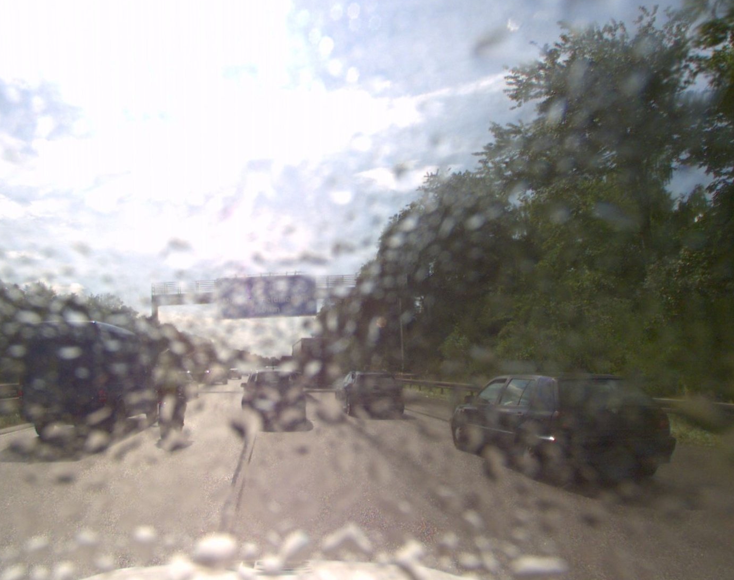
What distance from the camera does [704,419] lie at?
479 inches

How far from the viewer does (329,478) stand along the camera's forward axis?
679 centimetres

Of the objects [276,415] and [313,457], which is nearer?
[313,457]

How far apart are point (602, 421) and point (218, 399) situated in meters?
20.6

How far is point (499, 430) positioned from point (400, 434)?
12.1 ft

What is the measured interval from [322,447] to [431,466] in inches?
94.6

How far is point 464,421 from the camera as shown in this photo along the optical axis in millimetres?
9716

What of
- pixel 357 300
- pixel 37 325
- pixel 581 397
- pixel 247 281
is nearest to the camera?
pixel 581 397

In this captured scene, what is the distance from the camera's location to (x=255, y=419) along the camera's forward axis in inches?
513

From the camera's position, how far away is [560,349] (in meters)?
22.9

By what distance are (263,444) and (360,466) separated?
2.87m

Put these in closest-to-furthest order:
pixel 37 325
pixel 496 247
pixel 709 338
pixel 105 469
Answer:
pixel 105 469 < pixel 37 325 < pixel 709 338 < pixel 496 247

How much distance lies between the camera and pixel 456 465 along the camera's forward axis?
7968 mm

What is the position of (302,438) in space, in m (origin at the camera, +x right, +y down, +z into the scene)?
(-1.40, 3.11, 10.71)

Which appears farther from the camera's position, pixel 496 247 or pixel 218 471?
pixel 496 247

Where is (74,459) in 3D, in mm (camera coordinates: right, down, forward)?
(-4930, 2781, 7664)

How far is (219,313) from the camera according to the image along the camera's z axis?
40238 millimetres

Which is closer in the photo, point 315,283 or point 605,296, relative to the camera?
point 605,296

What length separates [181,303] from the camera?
40.1m

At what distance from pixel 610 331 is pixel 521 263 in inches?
1016

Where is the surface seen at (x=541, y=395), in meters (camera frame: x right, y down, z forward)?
(2.18, 1.39, 7.20)

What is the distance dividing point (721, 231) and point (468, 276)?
2648 centimetres

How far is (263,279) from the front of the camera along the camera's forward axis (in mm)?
41292
